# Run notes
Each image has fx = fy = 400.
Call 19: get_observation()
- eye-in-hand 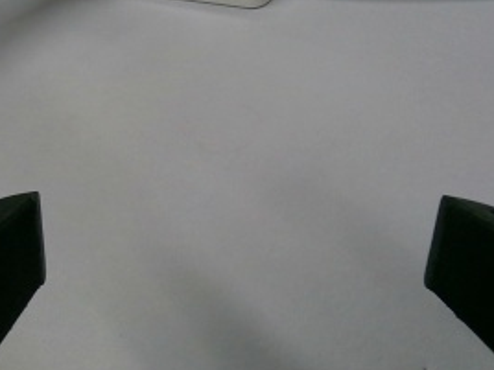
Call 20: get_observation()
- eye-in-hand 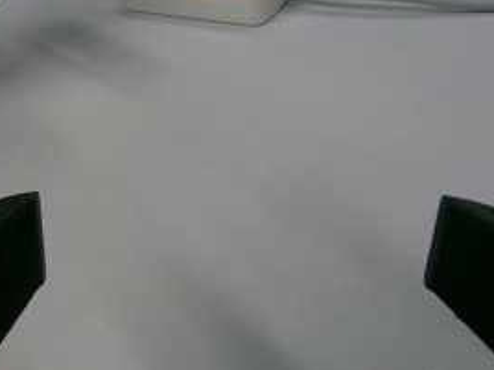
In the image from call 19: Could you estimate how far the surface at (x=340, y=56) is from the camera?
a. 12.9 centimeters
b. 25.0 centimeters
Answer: b. 25.0 centimeters
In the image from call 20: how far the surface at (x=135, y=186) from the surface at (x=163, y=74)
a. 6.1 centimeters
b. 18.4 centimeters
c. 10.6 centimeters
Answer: c. 10.6 centimeters
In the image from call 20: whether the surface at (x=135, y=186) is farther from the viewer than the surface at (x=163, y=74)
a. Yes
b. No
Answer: b. No
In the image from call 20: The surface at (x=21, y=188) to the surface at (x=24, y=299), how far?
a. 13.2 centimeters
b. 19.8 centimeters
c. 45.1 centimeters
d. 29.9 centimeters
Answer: b. 19.8 centimeters
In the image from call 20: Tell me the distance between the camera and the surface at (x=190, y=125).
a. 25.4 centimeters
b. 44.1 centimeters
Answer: a. 25.4 centimeters
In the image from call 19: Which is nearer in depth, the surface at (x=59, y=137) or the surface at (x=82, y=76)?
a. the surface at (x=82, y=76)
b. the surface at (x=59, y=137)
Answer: b. the surface at (x=59, y=137)
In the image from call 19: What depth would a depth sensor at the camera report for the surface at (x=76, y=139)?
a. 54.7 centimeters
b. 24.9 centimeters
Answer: b. 24.9 centimeters
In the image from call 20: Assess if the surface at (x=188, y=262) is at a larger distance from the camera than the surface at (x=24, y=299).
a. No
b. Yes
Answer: b. Yes
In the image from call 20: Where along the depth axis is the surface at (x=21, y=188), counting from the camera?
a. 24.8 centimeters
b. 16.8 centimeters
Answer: a. 24.8 centimeters
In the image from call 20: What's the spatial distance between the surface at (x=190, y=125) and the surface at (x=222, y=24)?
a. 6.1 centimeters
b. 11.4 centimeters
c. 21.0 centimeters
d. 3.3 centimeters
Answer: b. 11.4 centimeters
